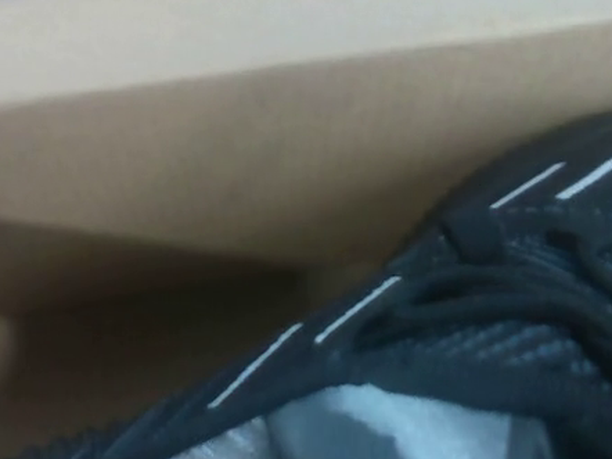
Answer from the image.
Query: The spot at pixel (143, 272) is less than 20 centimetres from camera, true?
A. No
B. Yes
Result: A
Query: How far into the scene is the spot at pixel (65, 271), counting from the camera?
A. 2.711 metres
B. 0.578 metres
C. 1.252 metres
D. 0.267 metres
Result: D
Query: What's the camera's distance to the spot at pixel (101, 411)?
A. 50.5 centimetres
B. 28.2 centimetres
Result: B
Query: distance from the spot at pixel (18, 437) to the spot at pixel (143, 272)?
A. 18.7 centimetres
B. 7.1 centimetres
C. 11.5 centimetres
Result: B
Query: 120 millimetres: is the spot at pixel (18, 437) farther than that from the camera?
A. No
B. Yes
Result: B
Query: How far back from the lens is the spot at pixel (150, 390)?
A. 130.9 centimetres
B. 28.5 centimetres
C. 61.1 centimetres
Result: B
